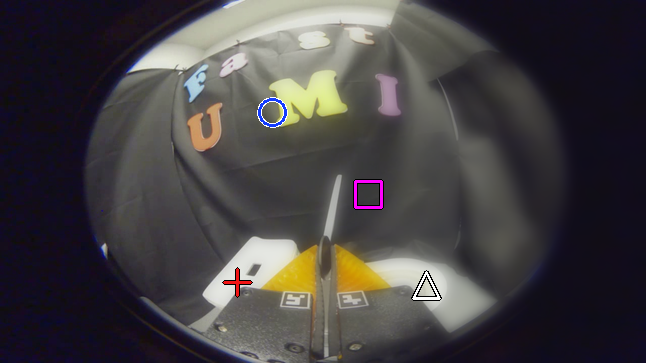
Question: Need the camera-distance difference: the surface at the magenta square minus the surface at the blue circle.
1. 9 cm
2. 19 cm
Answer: 2

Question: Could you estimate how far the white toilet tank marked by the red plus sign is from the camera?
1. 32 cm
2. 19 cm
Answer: 1

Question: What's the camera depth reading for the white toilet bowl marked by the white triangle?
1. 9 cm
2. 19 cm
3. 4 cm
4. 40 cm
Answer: 4

